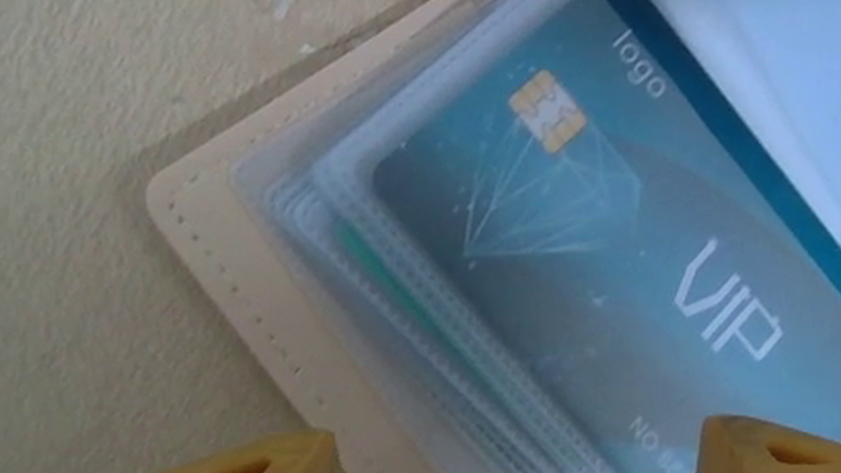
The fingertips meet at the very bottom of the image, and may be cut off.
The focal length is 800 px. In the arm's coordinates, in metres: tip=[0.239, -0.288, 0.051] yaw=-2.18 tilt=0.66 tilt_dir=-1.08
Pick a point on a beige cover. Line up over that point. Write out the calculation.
Beige cover: pixel (278, 311)
Going straight down, the gripper lands at: (448, 411)
Error right in the picture ≈ -0.025 m
Error up in the picture ≈ 0.014 m
Picture right, in the arm's axes = (cos(yaw), sin(yaw)) = (cos(-2.18), sin(-2.18)) = (-0.572, -0.820)
Picture up, in the arm's axes = (-sin(yaw), cos(yaw)) = (0.820, -0.572)
Move = error right × picture right + error up × picture up = -0.025 × (-0.572, -0.820) + 0.014 × (0.820, -0.572) = (0.026, 0.012) m
New position = tip + move = (0.239, -0.288) + (0.026, 0.012) = (0.265, -0.276) m
Length of the move = √(0.026² + 0.012²) = 0.029 m
Lined up before the move (within 0.02 m)? 0.029 ≥ 0.02, so no
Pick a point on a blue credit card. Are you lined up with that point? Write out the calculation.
Blue credit card: pixel (593, 198)
Going straight down, the gripper lands at: (448, 411)
Error right in the picture ≈ 0.022 m
Error up in the picture ≈ 0.032 m
Picture right, in the arm's axes = (cos(yaw), sin(yaw)) = (cos(-2.18), sin(-2.18)) = (-0.572, -0.820)
Picture up, in the arm's axes = (-sin(yaw), cos(yaw)) = (0.820, -0.572)
Move = error right × picture right + error up × picture up = 0.022 × (-0.572, -0.820) + 0.032 × (0.820, -0.572) = (0.014, -0.036) m
New position = tip + move = (0.239, -0.288) + (0.014, -0.036) = (0.253, -0.324) m
Length of the move = √(0.014² + (-0.036)²) = 0.039 m
Lined up (within 0.02 m)? 0.039 ≥ 0.02, so no
